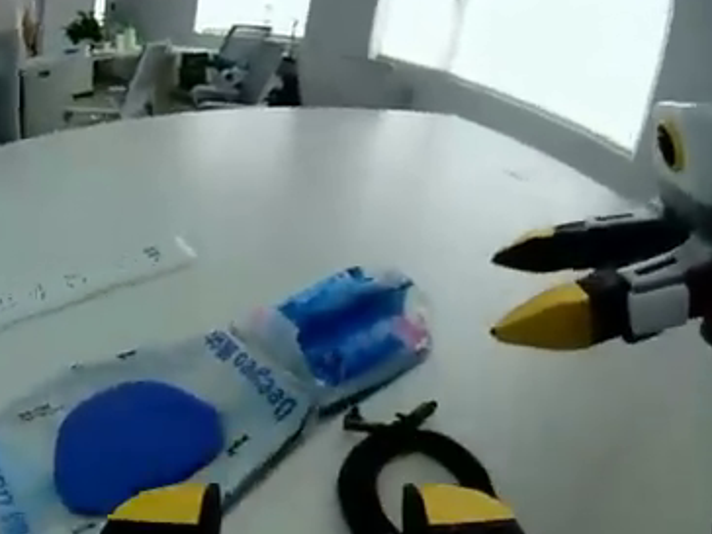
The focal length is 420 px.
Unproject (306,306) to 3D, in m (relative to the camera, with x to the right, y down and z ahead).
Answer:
(-0.036, 0.028, 0.293)

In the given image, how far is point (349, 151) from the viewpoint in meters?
0.730

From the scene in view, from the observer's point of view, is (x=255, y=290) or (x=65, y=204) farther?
(x=65, y=204)

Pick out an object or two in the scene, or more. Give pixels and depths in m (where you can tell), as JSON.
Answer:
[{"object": "white power strip", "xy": [61, 288], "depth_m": 0.307}, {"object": "coiled black cable", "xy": [400, 484]}]

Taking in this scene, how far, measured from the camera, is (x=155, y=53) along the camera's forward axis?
5.571ft

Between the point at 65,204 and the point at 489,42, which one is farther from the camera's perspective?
the point at 489,42

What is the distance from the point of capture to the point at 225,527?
0.601ft

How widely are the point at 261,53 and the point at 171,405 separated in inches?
102.02

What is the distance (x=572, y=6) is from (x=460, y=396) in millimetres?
2278

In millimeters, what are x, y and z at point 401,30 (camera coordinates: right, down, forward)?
(323, -1574, 2418)

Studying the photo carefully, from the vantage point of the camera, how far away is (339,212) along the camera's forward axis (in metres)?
0.512

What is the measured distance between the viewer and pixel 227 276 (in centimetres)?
36.6

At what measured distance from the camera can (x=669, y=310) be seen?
0.146 metres

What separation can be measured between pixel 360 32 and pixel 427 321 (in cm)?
277.1

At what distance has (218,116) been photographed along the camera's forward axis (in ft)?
2.698

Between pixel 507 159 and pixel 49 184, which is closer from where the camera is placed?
pixel 49 184

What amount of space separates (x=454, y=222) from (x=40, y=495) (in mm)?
537

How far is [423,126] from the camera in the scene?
1.035m
